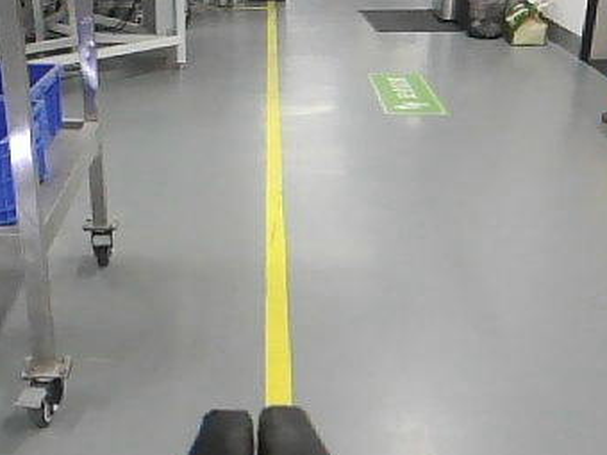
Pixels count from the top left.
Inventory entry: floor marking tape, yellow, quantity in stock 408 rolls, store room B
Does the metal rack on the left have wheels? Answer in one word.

Yes

Please estimate how far point column 232, row 332 lies from point column 229, row 400. Answer in metres. Number only.

0.29

how far is it point column 409, row 261 to the green rectangular floor sign seen at column 406, row 93
Answer in metres. Number only.

1.91

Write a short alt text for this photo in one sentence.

A gray indoor floor with a long yellow line running down it, a wheeled metal rack on the left and a green floor sign on the right.

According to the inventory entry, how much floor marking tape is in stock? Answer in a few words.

408 rolls

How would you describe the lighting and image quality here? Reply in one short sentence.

The scene is brightly lit with soft reflections on the floor, and the image is a little soft and low in detail.

